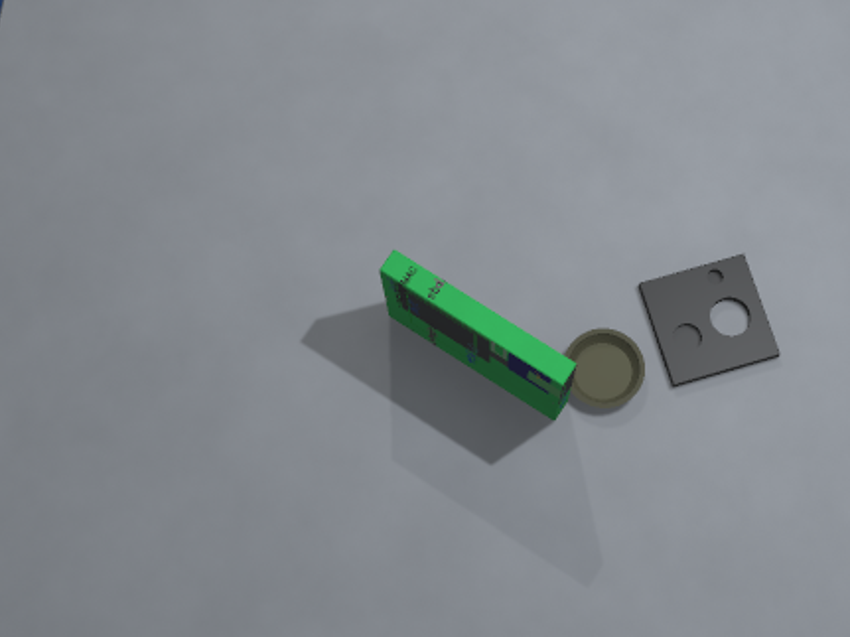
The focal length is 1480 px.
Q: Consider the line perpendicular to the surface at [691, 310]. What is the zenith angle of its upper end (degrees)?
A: 0°
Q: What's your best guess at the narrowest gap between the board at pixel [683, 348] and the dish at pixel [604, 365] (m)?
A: 0.016 m
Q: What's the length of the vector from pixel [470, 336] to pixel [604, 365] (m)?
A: 0.125 m
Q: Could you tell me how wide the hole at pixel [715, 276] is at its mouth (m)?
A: 0.012 m
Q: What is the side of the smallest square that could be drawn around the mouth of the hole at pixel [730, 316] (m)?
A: 0.029 m
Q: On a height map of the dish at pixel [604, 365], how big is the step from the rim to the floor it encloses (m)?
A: 0.009 m
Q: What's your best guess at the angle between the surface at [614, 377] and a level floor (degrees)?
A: 0°
